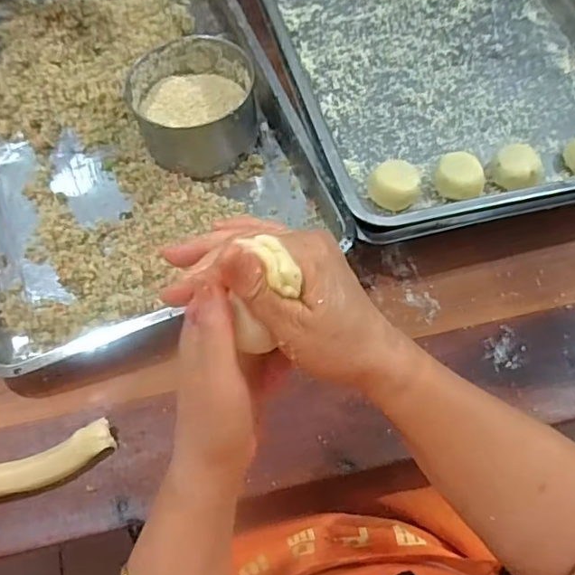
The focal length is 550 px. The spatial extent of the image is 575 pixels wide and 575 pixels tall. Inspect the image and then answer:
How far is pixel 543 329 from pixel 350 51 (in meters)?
0.42

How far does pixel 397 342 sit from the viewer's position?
32.0cm

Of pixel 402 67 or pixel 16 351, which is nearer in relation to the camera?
pixel 16 351

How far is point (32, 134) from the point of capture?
2.245 feet

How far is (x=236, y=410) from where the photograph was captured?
0.30m

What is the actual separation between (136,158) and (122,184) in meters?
0.04

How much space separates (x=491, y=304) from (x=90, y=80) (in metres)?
0.56

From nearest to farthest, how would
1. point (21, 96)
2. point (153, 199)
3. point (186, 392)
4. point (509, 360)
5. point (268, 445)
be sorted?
point (186, 392) → point (268, 445) → point (509, 360) → point (153, 199) → point (21, 96)

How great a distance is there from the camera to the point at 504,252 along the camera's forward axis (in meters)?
0.63

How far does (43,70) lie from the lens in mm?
719

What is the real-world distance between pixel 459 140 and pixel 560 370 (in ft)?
0.94

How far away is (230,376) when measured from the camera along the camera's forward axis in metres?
0.30

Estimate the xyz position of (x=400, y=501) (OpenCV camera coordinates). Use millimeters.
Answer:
(119, 228, 550)

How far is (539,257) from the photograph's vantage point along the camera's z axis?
2.081 ft

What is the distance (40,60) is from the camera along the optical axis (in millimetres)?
724

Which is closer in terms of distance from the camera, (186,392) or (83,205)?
(186,392)

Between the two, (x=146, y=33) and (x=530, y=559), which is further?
(x=146, y=33)

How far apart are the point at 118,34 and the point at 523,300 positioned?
602 mm

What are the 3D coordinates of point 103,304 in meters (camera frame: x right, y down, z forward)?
(-0.187, 0.022, 0.551)

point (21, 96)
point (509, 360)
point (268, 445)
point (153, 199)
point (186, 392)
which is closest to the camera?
point (186, 392)

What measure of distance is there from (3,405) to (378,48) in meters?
0.62

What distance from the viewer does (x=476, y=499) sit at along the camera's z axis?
12.86 inches

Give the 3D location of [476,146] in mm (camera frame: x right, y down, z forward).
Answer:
(217, -154, 664)
